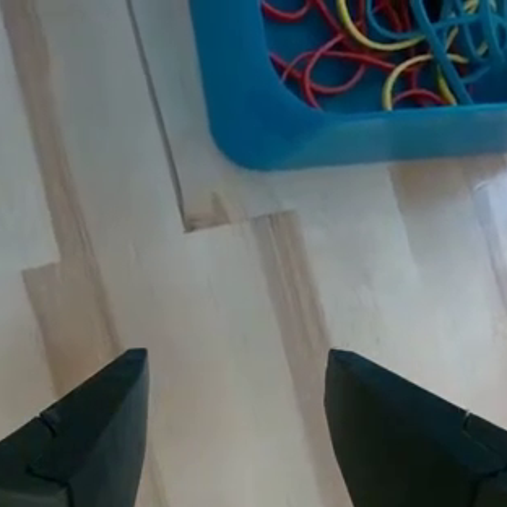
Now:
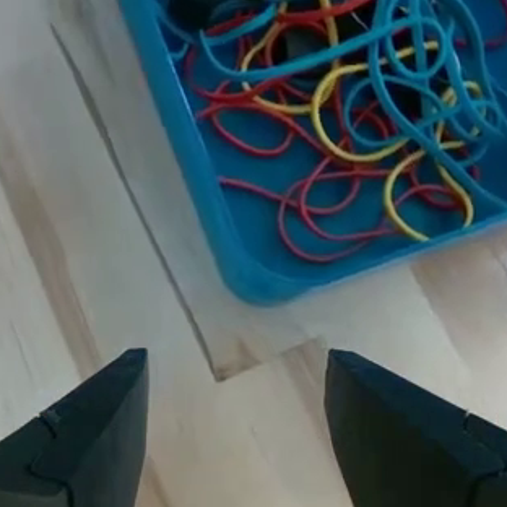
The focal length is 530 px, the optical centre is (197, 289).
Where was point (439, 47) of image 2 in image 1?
out of view
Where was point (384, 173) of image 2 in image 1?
[389, 66]
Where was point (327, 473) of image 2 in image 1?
[272, 339]
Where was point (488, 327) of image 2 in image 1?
[444, 240]
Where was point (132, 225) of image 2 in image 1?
[128, 51]
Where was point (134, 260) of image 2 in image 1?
[123, 89]
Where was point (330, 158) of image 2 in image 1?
[343, 36]
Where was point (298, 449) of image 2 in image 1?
[250, 311]
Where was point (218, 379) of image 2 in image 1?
[187, 229]
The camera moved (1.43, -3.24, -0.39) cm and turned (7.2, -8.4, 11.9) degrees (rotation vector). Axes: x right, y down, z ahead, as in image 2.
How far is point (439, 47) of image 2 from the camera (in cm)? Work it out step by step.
In image 1: out of view, so can't triangulate
Depth: about 19.8 cm
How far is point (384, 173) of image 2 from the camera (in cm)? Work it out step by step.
In image 1: (389, 66)
Lens distortion: small
Corrected for the turn = (389, 66) rotated by (-7.2, 8.4, -11.9) degrees = (424, 88)
Shift in y = 88 - 173 = -85 px
Pixels from centre = 88 - 289 = -201 px
Depth = (focal length * move down - pixels from centre * move ahead) / shift = (530 * (-3.24) - (-201) * (-0.39)) / (-85) = (-1717.2 - 78.39) / (-85) = -1795.59 / (-85) = 21.1 cm
